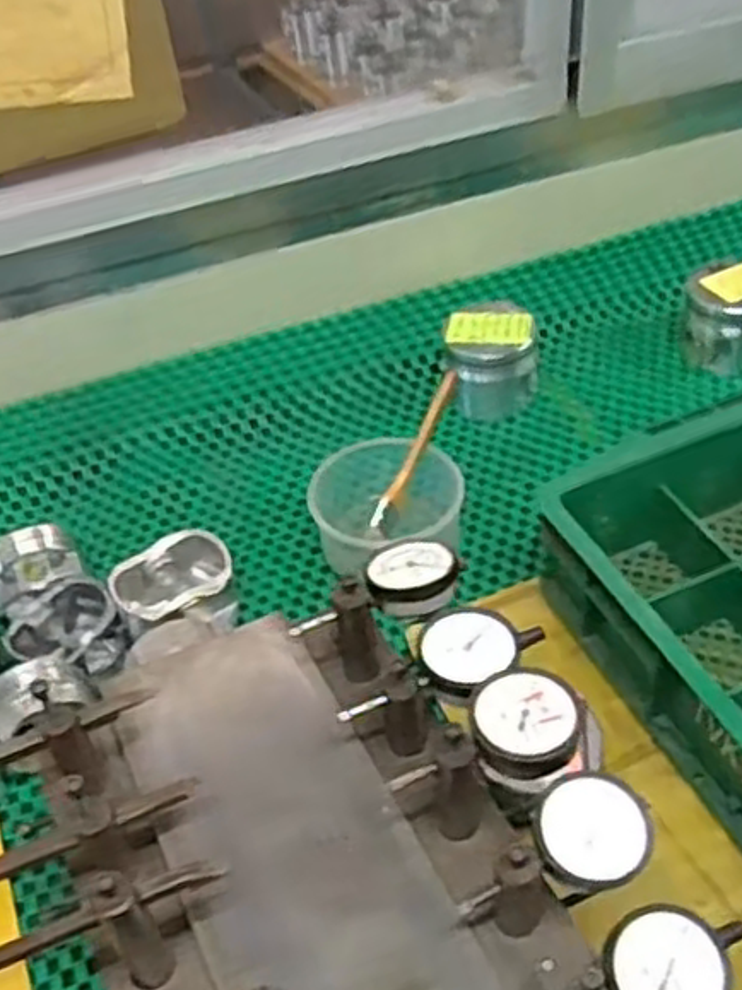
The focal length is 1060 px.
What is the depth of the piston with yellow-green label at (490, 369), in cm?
100.3
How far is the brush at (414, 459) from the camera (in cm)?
88.6
